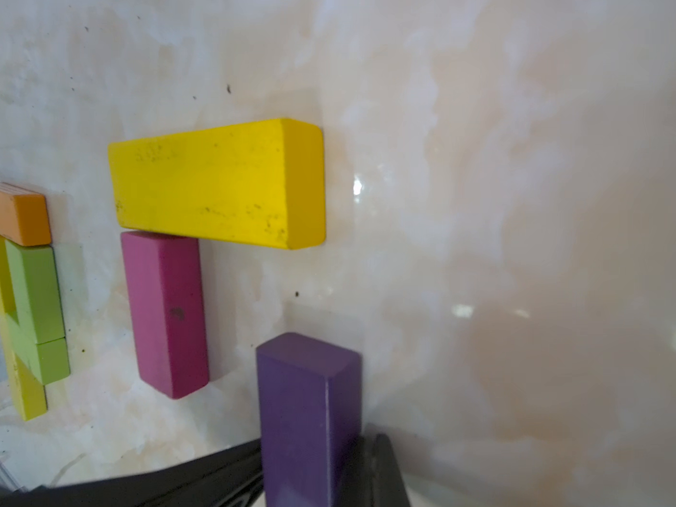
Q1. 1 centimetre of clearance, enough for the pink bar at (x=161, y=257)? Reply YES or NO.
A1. NO

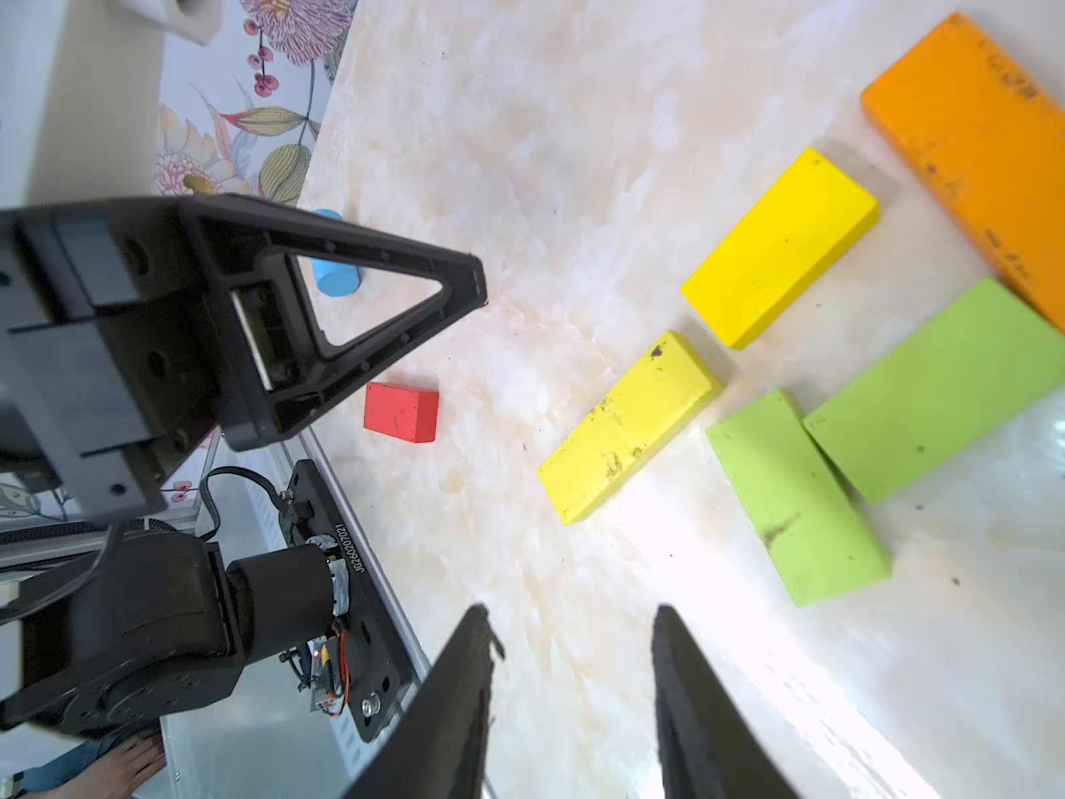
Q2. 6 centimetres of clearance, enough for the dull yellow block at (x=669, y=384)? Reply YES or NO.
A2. YES

